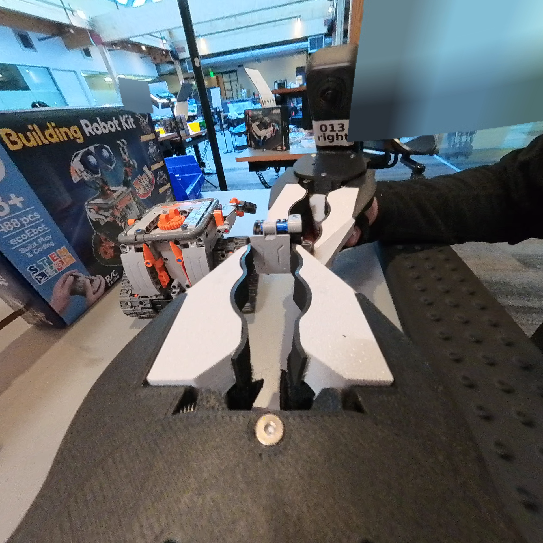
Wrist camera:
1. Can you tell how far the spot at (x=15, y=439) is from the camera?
19.3 cm
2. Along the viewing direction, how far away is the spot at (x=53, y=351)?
26.4 cm
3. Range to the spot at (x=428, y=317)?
22.6 cm
